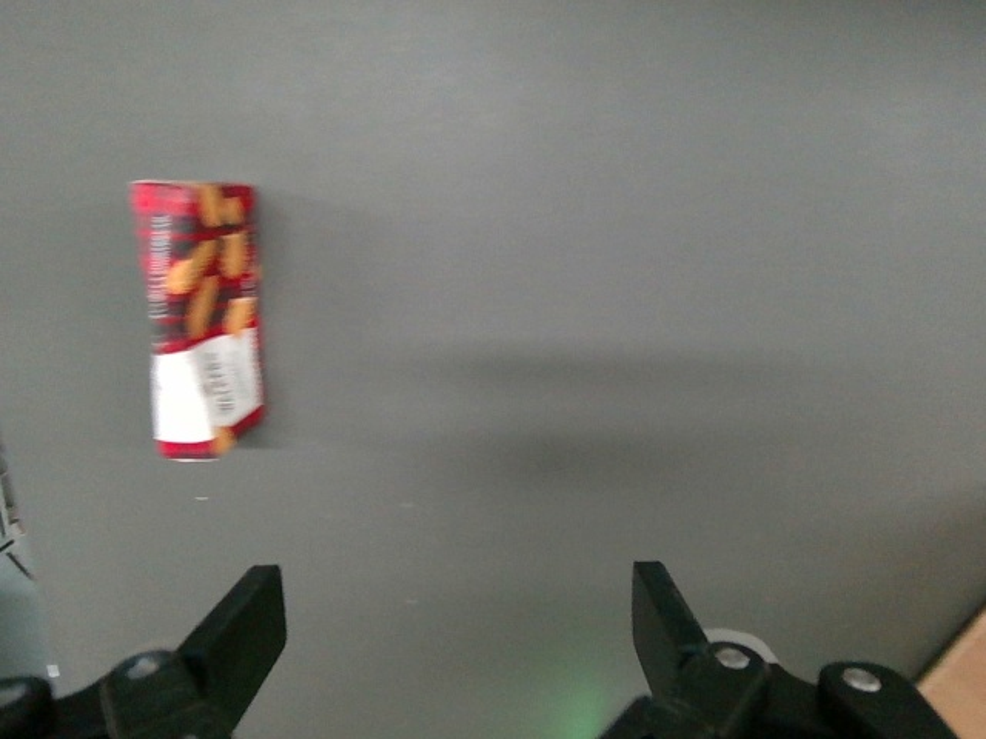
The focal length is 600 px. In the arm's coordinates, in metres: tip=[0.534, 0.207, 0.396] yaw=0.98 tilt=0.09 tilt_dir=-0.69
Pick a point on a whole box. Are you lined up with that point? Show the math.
Whole box: at (202, 321)
Going straight down, the gripper lands at: (484, 326)
Offset right in the image ≈ -0.218 m
Offset up in the image ≈ 0.020 m
Image right, in the arm's axes = (cos(yaw), sin(yaw)) = (cos(0.98), sin(0.98)) = (0.557, 0.830)
Image up, in the arm's axes = (-sin(yaw), cos(yaw)) = (-0.830, 0.557)
Move = offset right × image right + offset up × image up = -0.218 × (0.557, 0.830) + 0.020 × (-0.830, 0.557) = (-0.138, -0.170) m
New position = tip + move = (0.534, 0.207) + (-0.138, -0.170) = (0.396, 0.037) m
Length of the move = √((-0.138)² + (-0.170)²) = 0.219 m
Lined up (within 0.02 m)? 0.219 ≥ 0.02, so no
